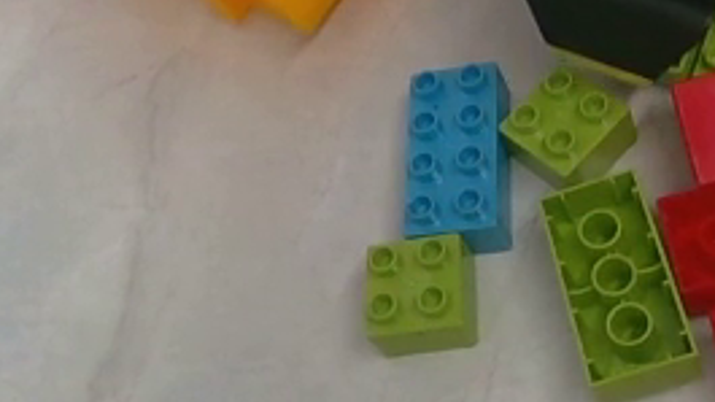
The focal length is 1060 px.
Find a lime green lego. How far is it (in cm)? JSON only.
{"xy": [616, 279], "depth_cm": 32.1}
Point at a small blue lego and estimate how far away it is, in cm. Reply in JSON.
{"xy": [460, 168], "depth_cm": 34.5}
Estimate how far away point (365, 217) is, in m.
0.373
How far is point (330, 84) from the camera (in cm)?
40.7
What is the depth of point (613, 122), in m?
0.339
